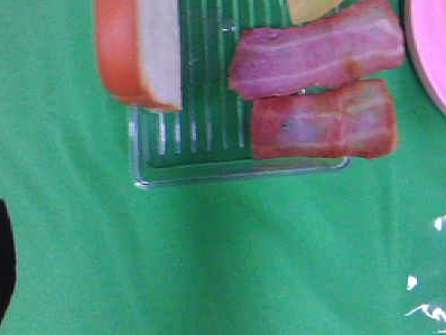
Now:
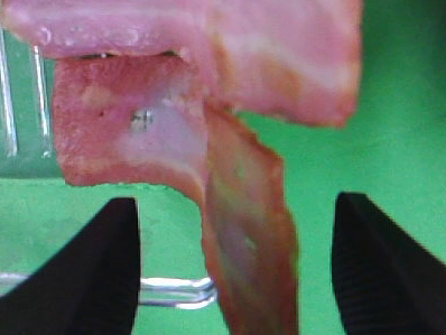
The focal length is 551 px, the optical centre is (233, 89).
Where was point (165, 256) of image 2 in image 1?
[298, 196]
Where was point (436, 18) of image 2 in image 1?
[398, 73]
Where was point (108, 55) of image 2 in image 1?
[273, 96]
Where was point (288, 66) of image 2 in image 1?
[382, 54]
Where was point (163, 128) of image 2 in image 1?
[295, 129]
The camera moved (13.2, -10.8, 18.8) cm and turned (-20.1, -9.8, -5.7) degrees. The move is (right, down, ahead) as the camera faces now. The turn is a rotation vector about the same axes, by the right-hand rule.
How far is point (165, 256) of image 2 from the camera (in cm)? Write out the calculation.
Match in image 1: (298, 196)
Lens distortion: small
Corrected for the turn = (298, 196) rotated by (20.1, 9.8, 5.7) degrees = (395, 12)
Shift in y = 12 - 256 = -244 px
Pixels from centre = 12 - 89 = -77 px
Depth = (focal length * move down - pixels from centre * move ahead) / shift = (551 * (-10.8) - (-77) * 18.8) / (-244) = (-5950.8 - (-1447.6)) / (-244) = -4503.2 / (-244) = 18.5 cm
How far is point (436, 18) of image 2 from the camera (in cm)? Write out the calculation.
Match in image 1: (398, 73)
Lens distortion: small
Corrected for the turn = (398, 73) rotated by (20.1, 9.8, 5.7) degrees = (537, -115)
Shift in y = -115 - 18 = -133 px
Pixels from centre = -115 - 89 = -204 px
Depth = (focal length * move down - pixels from centre * move ahead) / shift = (551 * (-10.8) - (-204) * 18.8) / (-133) = (-5950.8 - (-3835.2)) / (-133) = -2115.6 / (-133) = 15.9 cm
